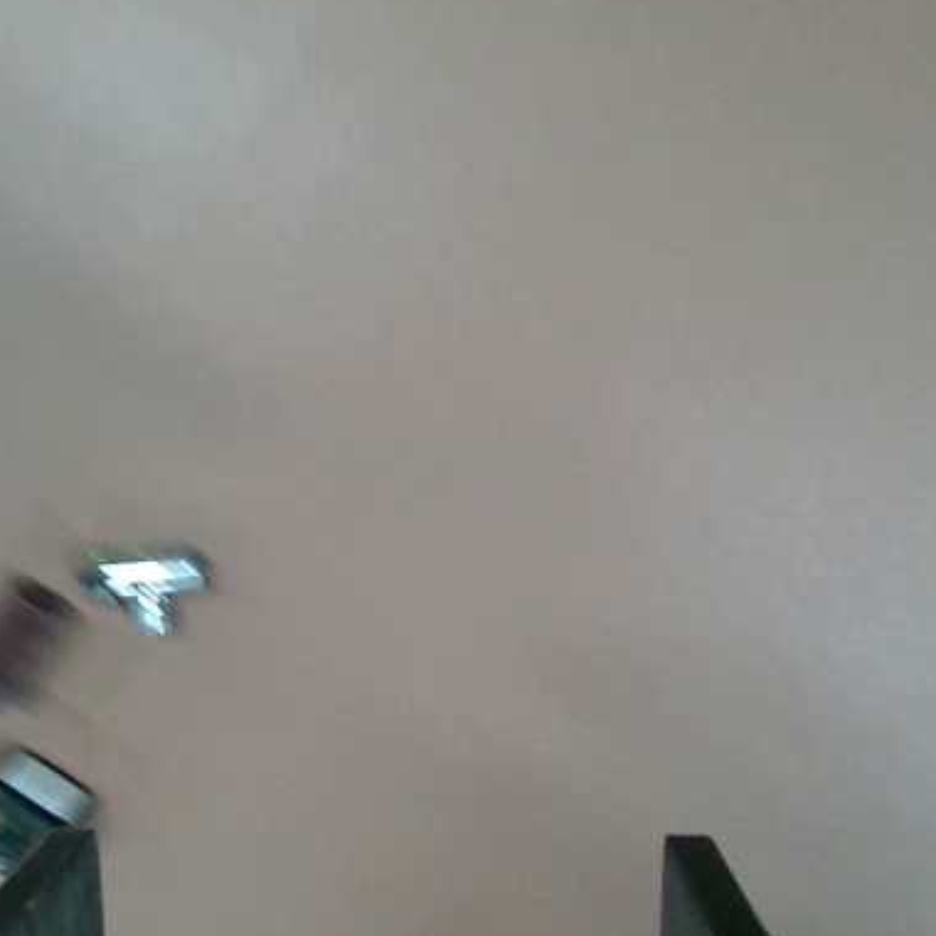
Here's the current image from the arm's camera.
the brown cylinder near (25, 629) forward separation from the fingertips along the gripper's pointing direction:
12 in
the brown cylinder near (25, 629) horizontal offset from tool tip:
left: 8 in
